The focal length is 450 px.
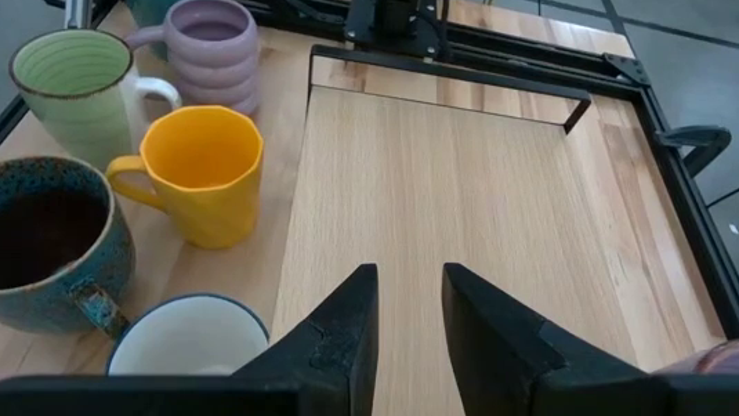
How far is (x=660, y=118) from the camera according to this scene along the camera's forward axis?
23.73 inches

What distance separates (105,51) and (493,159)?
33.8 cm

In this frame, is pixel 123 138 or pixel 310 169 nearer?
pixel 310 169

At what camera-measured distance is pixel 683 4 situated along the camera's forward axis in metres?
2.895

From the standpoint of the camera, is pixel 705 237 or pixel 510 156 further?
pixel 705 237

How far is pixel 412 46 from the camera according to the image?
59.1 cm

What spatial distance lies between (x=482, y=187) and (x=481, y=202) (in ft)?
0.042

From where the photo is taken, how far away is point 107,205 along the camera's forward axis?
29.8 cm

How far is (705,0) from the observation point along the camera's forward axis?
2.993 meters

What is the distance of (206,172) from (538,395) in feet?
1.222

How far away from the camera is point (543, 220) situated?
288 mm

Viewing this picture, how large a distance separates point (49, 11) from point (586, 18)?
2703 mm

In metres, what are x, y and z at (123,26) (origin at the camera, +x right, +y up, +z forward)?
(-0.305, 0.225, 0.551)

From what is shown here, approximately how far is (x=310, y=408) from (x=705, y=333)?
0.527 m

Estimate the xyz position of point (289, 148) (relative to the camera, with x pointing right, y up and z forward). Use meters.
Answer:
(-0.086, 0.064, 0.483)

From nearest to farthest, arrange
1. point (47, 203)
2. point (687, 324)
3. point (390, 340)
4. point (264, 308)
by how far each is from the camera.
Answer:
point (390, 340) < point (47, 203) < point (264, 308) < point (687, 324)

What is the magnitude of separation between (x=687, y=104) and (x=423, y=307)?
102.34 inches

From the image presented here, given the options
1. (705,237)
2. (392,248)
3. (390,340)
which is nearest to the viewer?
(390,340)

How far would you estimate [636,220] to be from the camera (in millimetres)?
506

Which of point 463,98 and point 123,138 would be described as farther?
point 463,98

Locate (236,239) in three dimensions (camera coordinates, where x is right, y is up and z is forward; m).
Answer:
(-0.117, -0.028, 0.397)

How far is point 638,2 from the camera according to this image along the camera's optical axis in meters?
2.817

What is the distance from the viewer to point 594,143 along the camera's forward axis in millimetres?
574
